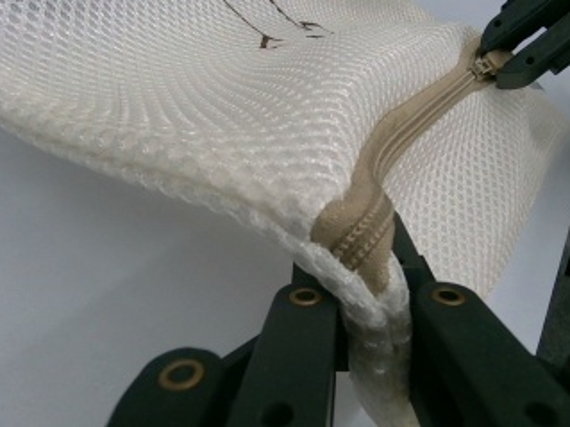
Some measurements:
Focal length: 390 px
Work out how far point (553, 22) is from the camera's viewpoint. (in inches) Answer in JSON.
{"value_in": 6.0}

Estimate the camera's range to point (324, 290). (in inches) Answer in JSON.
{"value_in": 2.8}

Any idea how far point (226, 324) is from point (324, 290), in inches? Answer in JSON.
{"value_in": 2.1}

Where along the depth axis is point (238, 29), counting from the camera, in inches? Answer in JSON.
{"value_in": 7.2}

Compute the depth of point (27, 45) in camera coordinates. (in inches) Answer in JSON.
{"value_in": 4.6}

